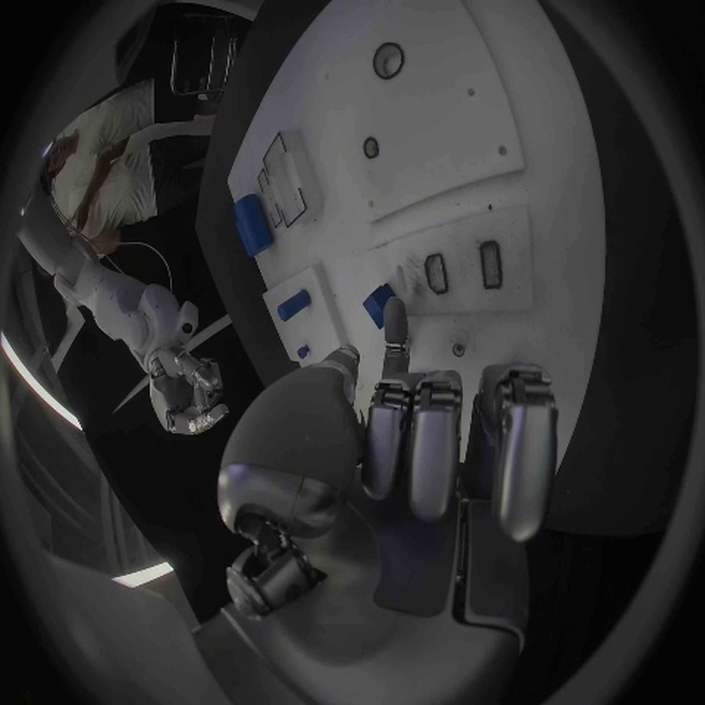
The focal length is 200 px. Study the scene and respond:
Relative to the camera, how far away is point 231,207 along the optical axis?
0.284 meters

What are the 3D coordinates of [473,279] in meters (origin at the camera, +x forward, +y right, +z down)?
(0.112, 0.075, -0.038)

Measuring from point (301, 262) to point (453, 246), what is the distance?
0.173m

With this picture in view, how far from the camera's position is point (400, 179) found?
0.360 ft

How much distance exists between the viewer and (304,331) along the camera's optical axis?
0.269m

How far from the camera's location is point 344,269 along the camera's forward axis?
0.191m

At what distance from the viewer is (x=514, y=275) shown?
9.3cm

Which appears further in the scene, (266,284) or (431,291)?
(266,284)

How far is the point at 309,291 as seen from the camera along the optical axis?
0.725ft

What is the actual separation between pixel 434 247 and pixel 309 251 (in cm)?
14.1

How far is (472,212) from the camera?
9.9cm

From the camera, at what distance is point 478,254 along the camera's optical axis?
0.339 ft

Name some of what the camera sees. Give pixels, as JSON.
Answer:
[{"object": "blue peg", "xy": [381, 304]}]

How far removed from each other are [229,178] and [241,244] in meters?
0.101

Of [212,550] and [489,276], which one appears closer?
[489,276]

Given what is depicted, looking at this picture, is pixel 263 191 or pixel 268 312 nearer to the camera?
pixel 263 191

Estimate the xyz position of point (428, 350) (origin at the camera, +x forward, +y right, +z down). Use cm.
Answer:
(17.4, 6.5, -0.2)

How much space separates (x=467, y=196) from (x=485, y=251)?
0.097 ft
